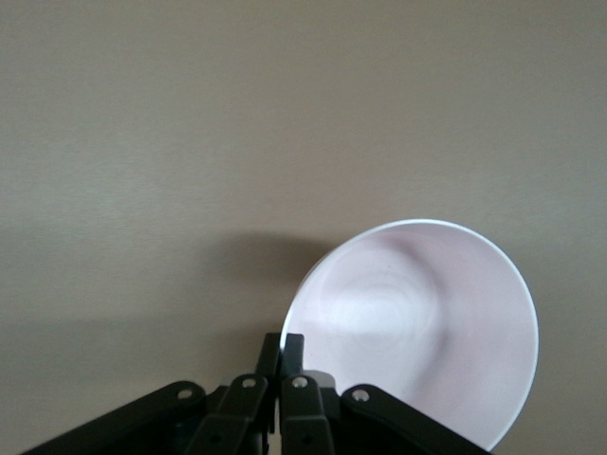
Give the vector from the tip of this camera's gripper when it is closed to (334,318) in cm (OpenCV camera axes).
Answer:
(2.6, -1.4, 3.9)

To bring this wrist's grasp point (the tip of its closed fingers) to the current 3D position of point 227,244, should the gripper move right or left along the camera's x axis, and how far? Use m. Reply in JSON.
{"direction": "left", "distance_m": 0.041}

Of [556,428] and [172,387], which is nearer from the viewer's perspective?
[172,387]

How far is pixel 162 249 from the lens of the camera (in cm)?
23.1

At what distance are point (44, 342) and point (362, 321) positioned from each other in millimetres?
191

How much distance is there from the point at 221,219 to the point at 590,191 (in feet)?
0.892

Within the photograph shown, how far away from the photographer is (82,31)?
0.225 meters

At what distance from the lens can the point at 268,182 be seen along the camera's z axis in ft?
0.789

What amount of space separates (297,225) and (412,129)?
10.5 cm

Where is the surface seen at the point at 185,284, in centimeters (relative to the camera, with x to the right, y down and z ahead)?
(-7.7, 3.4, 23.2)

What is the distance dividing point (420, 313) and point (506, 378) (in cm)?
5.2

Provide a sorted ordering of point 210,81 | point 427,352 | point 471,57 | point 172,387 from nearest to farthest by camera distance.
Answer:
point 172,387, point 427,352, point 210,81, point 471,57

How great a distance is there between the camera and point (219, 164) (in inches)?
9.30

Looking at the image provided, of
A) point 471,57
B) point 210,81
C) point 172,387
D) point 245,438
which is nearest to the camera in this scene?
point 245,438

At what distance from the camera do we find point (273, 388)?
128 millimetres

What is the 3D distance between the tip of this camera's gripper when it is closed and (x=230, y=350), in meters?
0.082

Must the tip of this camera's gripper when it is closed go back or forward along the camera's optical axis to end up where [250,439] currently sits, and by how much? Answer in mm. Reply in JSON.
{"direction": "back", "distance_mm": 69}

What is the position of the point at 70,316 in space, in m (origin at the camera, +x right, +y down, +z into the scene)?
(-0.144, 0.052, 0.222)

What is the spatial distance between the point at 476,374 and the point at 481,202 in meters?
0.130

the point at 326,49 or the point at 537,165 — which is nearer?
the point at 326,49

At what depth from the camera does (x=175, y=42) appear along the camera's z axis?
233mm

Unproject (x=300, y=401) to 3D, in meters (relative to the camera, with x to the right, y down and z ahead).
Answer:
(-0.002, 0.050, 0.108)

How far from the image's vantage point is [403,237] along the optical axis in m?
0.188

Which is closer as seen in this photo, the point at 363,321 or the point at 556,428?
the point at 363,321

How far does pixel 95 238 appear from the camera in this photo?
225mm

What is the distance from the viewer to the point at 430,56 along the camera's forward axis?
25.7 centimetres

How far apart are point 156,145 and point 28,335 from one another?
0.452ft
